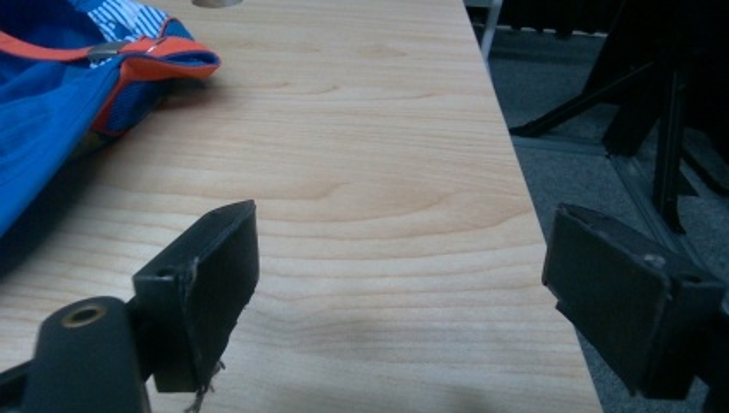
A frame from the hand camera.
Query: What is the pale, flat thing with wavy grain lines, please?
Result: It is a tabletop with a light wood-grain finish.
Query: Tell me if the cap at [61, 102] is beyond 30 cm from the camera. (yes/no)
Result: no
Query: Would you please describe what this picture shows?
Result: Two dark gripper fingers are held open over a light wood-grain table, with a blue and orange fabric item at the left and a dark floor with black stand legs at the right.
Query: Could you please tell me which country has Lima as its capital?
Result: Lima is the capital of Peru.
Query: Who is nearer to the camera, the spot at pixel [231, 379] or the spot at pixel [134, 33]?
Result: the spot at pixel [231, 379]
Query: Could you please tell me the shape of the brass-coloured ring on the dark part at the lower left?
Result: Round, like a circle.
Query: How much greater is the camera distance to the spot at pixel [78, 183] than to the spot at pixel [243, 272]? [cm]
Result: 9.0 cm
